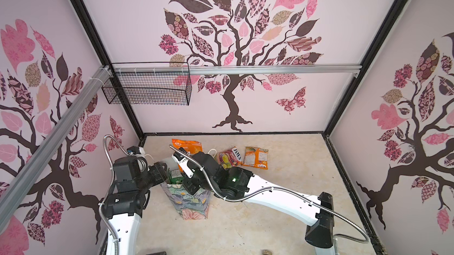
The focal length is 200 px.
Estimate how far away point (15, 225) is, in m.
0.525
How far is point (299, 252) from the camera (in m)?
0.810
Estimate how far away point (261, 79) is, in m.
1.021
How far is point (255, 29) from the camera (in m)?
0.826
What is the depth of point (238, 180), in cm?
50.4
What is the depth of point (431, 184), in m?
0.652
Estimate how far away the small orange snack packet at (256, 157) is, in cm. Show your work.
Real span ≈ 14.0 cm
Opposite edges: (243, 155), (269, 159)
Span in pixels = √((269 - 243)² + (159 - 155)²) = 26 px
Depth = focal length · real span / span in pixels = 200 · 14.0 / 26 = 107.7 cm
